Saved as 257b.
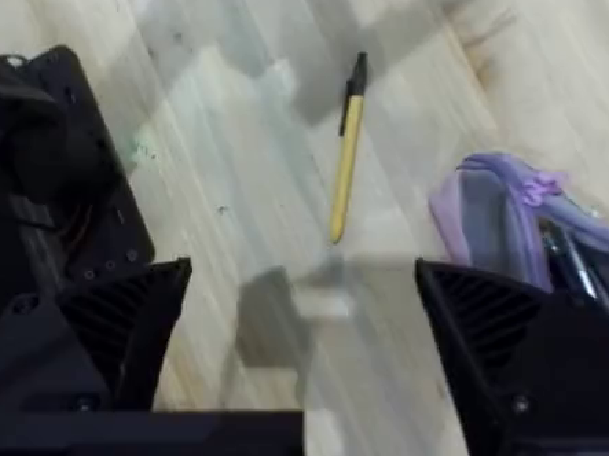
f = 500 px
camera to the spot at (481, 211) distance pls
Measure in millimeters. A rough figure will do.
323 mm, roughly.

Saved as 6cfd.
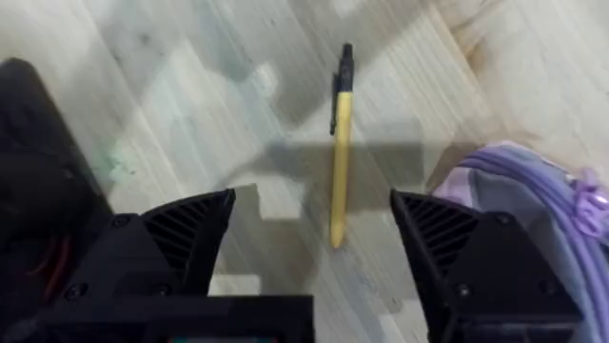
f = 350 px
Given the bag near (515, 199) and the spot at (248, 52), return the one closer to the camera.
That would be the bag near (515, 199).

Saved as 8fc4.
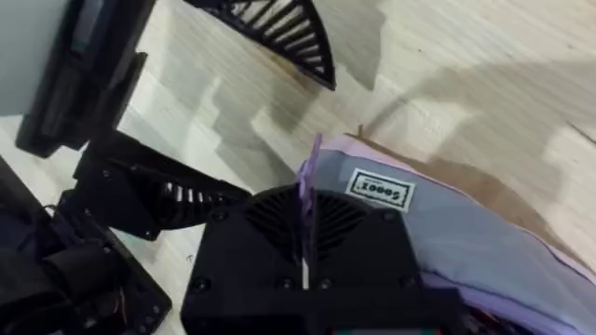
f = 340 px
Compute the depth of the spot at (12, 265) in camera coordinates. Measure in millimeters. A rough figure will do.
I'd say 314 mm.

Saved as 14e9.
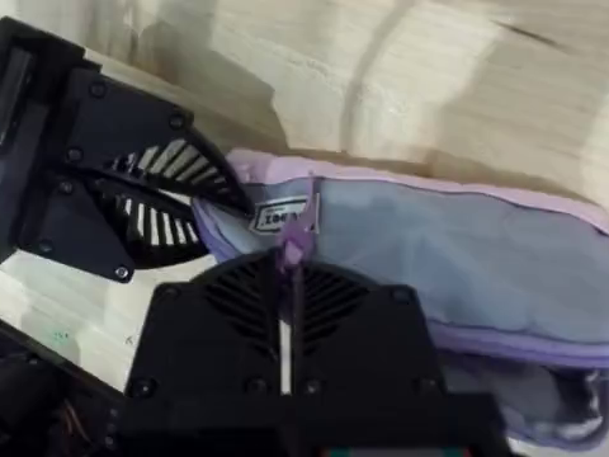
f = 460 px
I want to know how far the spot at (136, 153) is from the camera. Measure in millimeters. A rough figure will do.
The camera is 199 mm from the spot at (136, 153).

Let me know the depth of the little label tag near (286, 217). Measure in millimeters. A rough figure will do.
Close to 235 mm.

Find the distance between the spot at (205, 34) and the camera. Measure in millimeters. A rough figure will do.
Around 270 mm.

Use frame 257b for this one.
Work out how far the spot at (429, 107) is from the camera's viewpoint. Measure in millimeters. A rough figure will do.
Maybe 385 mm.

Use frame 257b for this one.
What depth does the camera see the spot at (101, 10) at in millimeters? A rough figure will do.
It's 426 mm away.

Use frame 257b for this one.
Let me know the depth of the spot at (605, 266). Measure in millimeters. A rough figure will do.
Roughly 290 mm.

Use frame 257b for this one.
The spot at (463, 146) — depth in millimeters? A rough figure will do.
The camera is 381 mm from the spot at (463, 146).

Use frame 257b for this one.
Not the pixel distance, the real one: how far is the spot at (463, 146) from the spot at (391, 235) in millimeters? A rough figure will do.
Around 87 mm, point to point.

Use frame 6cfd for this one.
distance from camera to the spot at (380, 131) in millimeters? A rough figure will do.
256 mm.

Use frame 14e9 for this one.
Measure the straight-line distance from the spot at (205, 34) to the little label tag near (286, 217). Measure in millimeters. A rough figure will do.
About 125 mm.

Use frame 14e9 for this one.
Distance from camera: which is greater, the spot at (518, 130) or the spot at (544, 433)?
The spot at (518, 130), I'd say.

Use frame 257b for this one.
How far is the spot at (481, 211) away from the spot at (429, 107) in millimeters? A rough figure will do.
Around 104 mm, point to point.

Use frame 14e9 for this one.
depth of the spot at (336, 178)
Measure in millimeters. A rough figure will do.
Roughly 239 mm.

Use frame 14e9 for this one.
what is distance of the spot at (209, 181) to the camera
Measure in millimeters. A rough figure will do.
It's 225 mm away.

